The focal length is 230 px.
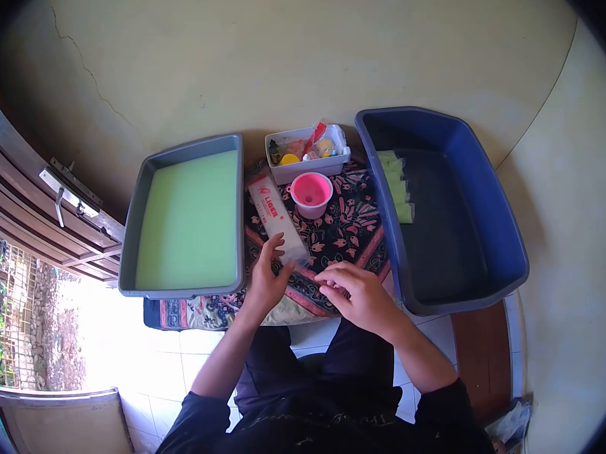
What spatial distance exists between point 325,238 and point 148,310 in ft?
1.59

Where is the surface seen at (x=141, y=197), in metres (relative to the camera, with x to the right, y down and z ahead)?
(-0.412, -0.080, 0.488)

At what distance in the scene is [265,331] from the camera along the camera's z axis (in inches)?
21.28

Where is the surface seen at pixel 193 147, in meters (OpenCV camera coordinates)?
(-0.274, -0.204, 0.516)

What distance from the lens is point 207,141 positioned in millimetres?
515

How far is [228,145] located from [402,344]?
55.1 cm

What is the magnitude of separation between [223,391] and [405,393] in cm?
45.9

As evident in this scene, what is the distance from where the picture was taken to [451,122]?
1.703ft

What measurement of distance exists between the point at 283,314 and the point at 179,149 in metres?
0.48

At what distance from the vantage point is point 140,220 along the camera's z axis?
479mm

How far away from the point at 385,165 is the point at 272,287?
1.459 ft

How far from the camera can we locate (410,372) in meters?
0.31

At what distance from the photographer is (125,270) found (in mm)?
399

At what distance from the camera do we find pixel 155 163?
52.9cm

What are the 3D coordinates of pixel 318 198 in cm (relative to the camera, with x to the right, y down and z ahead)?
(3.5, -6.6, 53.0)

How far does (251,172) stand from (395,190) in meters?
0.39

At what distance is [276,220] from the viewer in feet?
1.78

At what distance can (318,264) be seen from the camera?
1.680 ft
